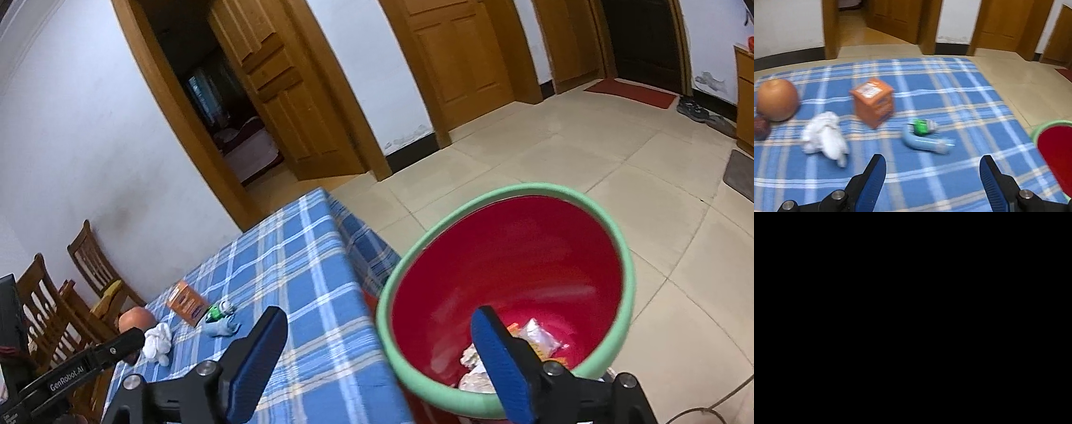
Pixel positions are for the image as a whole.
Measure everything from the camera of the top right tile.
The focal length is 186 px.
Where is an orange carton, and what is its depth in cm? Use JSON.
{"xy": [873, 102], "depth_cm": 22.7}
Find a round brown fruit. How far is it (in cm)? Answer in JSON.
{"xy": [777, 98], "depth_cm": 19.9}
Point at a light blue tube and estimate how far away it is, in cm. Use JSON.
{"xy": [926, 142], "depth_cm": 23.5}
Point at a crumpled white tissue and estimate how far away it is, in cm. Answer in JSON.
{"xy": [825, 136], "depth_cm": 18.2}
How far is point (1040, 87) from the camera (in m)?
1.634
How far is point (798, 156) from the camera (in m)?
0.195
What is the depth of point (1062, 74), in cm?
208.9
